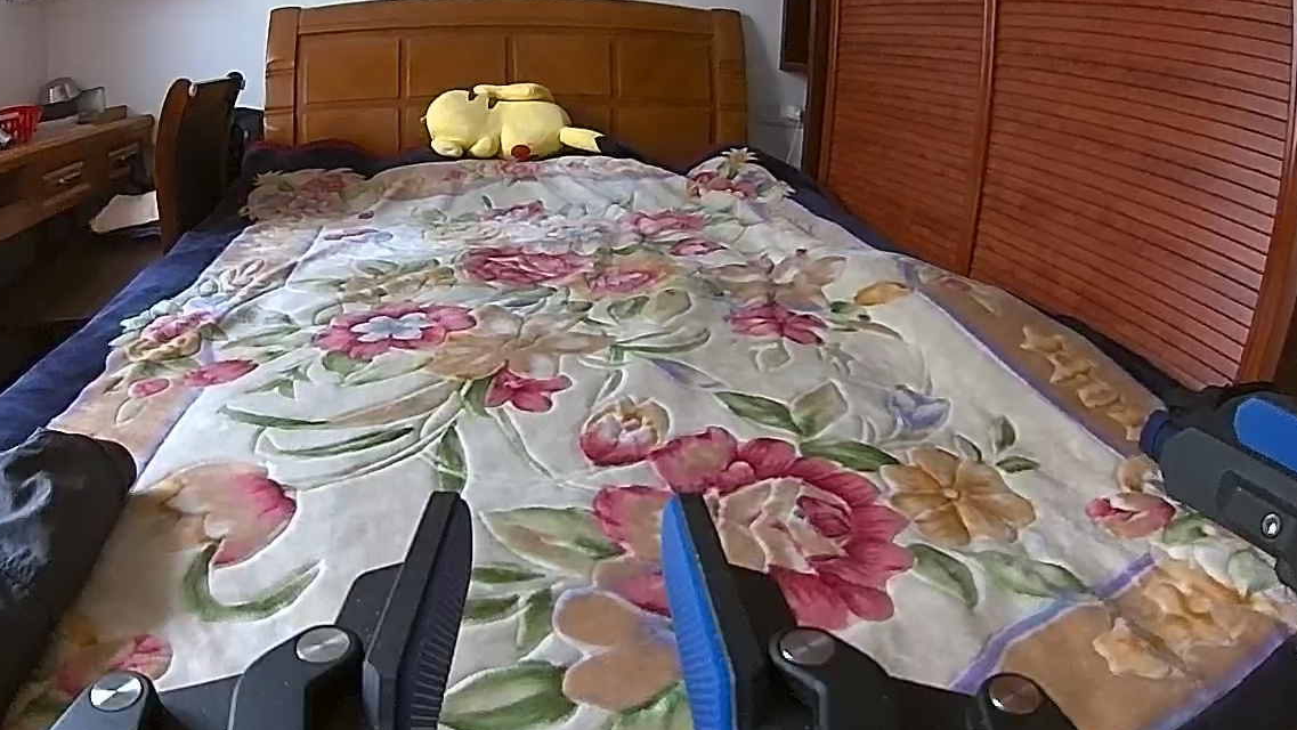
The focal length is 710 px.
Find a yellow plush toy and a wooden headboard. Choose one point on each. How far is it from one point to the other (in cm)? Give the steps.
Yellow plush toy: at (492, 119), depth ~ 158.5 cm
Wooden headboard: at (656, 78), depth ~ 173.7 cm
Gap in the image plane ~ 44.1 cm
Depth gap = 173.7 - 158.5 = 15.2 cm
Distance = sqrt(gap in the image plane**2 + depth gap**2) = sqrt(44.1**2 + 15.2**2) = 46.6 cm
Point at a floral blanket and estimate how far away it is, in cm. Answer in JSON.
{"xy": [574, 340], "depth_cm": 78.4}
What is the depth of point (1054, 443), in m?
0.548
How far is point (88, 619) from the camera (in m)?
0.339
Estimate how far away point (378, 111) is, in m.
1.665
